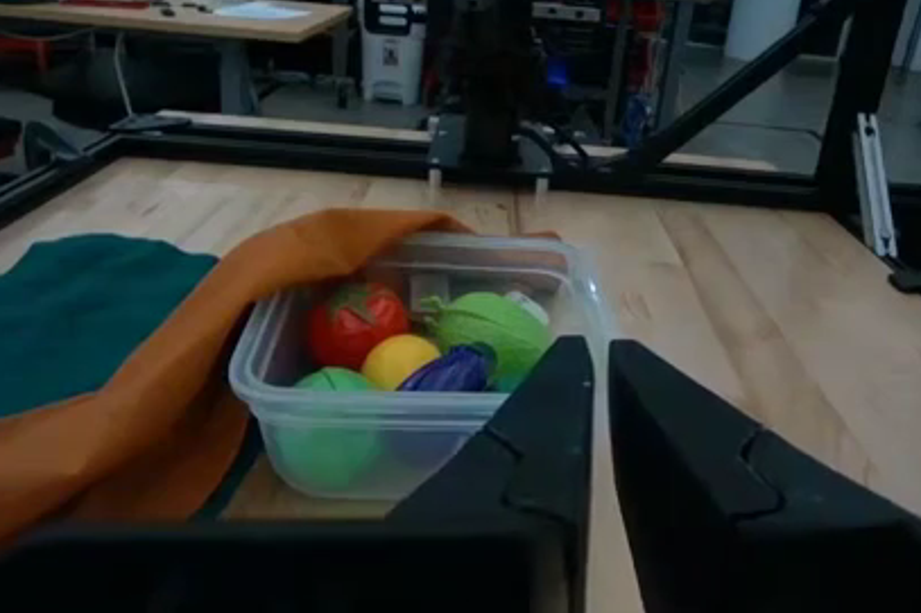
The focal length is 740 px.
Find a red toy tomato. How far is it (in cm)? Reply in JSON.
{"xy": [360, 315], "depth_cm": 38.3}
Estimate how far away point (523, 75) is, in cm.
70.7
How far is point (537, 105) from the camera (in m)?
0.77
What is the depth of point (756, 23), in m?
5.14
